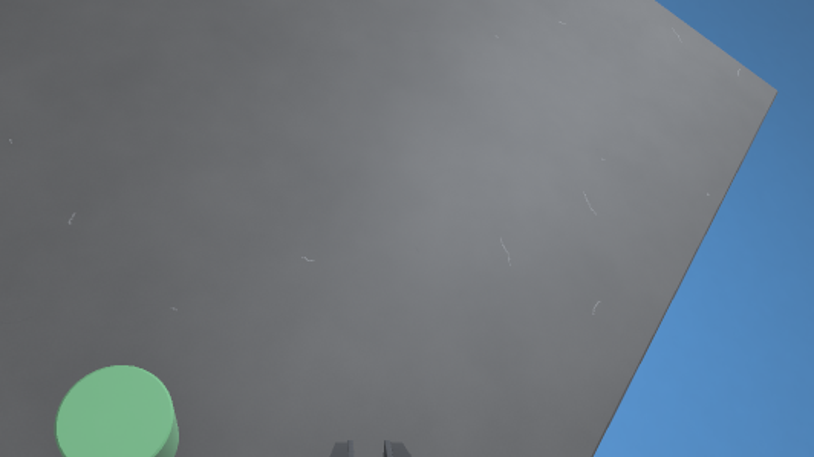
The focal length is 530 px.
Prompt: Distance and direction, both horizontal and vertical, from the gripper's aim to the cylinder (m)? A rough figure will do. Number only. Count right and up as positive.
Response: -0.07, 0.00

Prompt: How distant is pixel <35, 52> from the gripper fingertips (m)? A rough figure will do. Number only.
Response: 0.25

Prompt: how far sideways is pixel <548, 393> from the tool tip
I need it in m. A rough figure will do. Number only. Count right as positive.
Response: 0.09

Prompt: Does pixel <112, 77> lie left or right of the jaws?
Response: left

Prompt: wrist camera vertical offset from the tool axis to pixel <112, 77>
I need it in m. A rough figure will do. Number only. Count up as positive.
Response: 0.12

